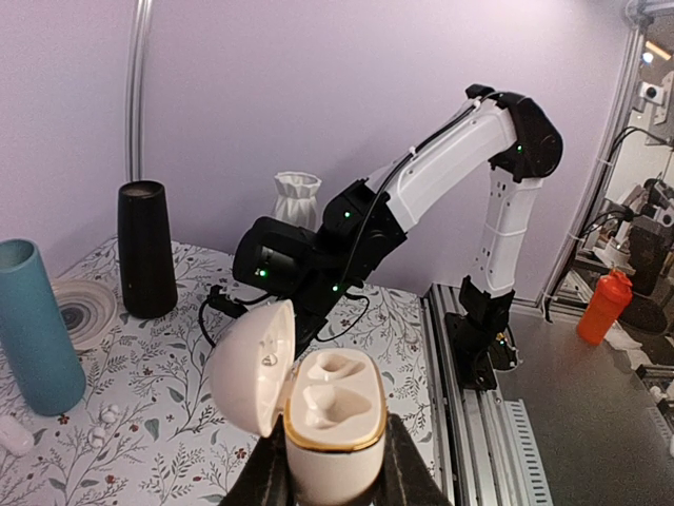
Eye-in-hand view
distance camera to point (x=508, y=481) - 36.6 centimeters
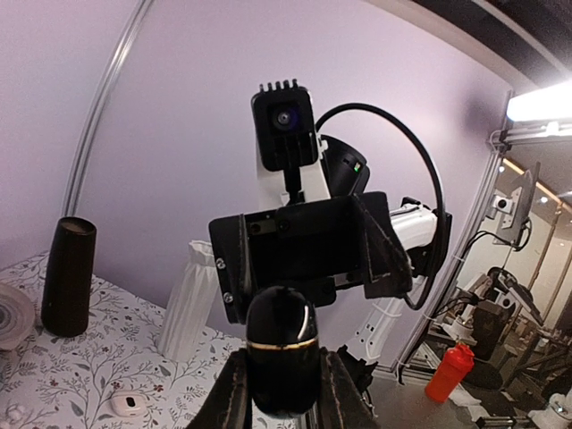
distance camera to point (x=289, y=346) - 7.6 centimeters
